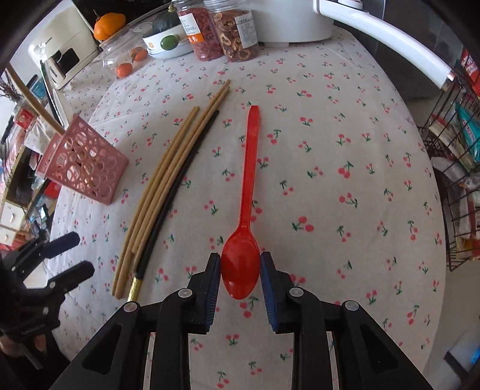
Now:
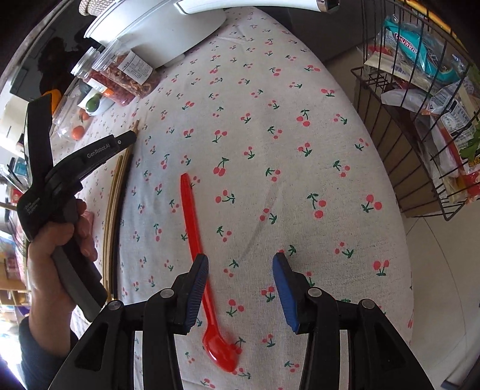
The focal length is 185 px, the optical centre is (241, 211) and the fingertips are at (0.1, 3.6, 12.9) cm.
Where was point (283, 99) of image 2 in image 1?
[393, 135]
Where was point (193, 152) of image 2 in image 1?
[313, 142]
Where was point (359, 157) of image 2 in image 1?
[436, 204]
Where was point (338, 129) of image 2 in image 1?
[426, 179]
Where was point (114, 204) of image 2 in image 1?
[178, 160]
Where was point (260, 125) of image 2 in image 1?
[379, 150]
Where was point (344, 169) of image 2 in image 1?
[428, 210]
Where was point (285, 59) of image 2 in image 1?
[391, 102]
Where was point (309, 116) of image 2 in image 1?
[410, 160]
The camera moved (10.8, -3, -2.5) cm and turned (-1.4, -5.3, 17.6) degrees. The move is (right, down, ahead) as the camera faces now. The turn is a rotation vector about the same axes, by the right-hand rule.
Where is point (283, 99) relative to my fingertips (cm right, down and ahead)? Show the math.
Match in image 1: (393, 135)
Lens distortion: too large to triangulate
Estimated depth ≈ 14.8 cm
Right of the camera ≈ 3.9 cm
Down from the camera ≈ -10.5 cm
From the fingertips = (right, down, depth) - fingertips = (3.9, -10.5, 14.8) - (0.1, 3.6, 12.9) = (3.8, -14.1, 1.9) cm
Would the fingertips close on that exact spot? no
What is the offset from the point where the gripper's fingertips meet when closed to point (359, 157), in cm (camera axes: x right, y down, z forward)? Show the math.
Match in image 1: (436, 204)
Lens distortion: too large to triangulate
Estimated depth ≈ 11.4 cm
Right of the camera ≈ 8.9 cm
Down from the camera ≈ -4.0 cm
From the fingertips = (right, down, depth) - fingertips = (8.9, -4.0, 11.4) - (0.1, 3.6, 12.9) = (8.8, -7.6, -1.5) cm
Would the fingertips close on that exact spot? no
